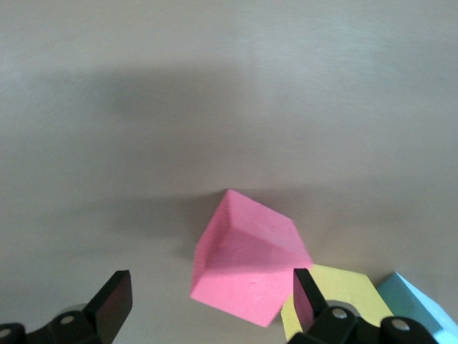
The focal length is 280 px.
- How far apart are the fingertips and the pink block at 250,249? Round it.
- about 3cm
- How far apart are the fingertips and the yellow block at 344,286? Round it.
- about 13cm
- How far apart are the fingertips and the light blue block at 403,297? Round it.
- about 17cm
